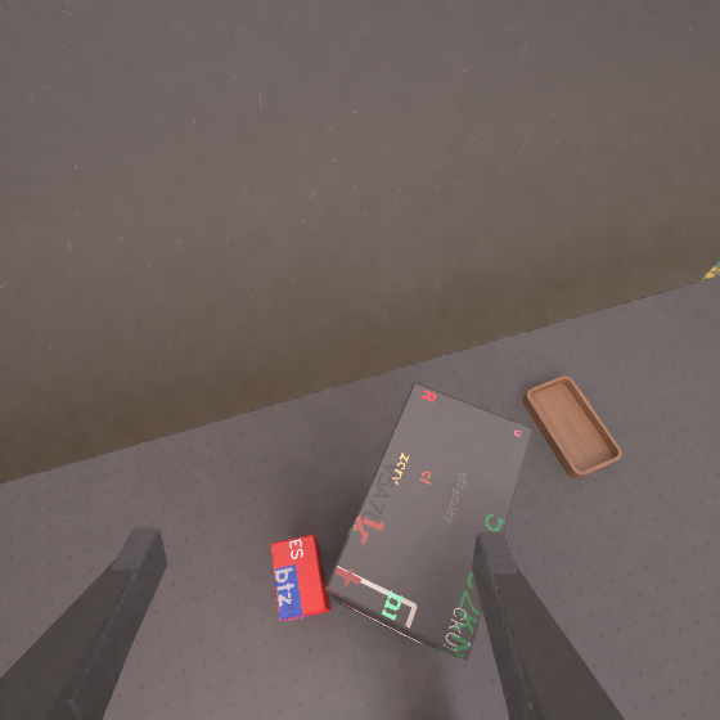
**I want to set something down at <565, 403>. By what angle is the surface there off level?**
0°

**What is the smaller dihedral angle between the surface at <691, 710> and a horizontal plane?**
0°

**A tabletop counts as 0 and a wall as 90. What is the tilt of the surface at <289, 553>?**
0°

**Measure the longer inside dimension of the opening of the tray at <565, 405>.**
6.4 cm

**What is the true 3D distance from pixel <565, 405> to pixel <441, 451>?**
22.6 cm

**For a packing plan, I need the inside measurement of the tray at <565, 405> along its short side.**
3.4 cm

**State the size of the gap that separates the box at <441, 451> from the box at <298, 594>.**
0.6 cm

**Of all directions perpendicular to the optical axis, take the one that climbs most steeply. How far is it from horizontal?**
29°

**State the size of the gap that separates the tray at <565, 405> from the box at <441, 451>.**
8.9 cm

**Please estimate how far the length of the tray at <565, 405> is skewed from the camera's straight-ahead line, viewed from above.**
23°

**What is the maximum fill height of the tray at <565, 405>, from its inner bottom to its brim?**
0.8 cm

